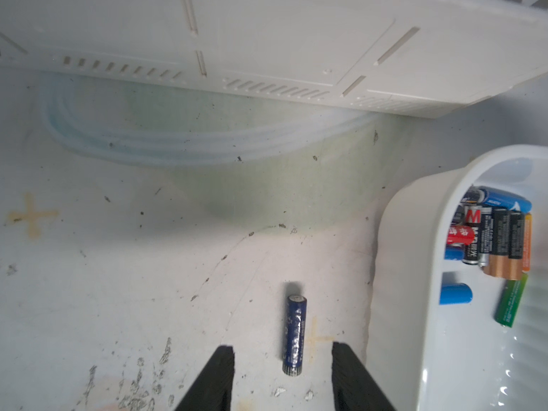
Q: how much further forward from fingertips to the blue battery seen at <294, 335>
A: Around 4.2 cm.
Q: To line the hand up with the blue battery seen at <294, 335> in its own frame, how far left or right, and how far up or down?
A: Right 0.7 cm; down 5.0 cm.
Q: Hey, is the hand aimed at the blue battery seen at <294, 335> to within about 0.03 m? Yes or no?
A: No.
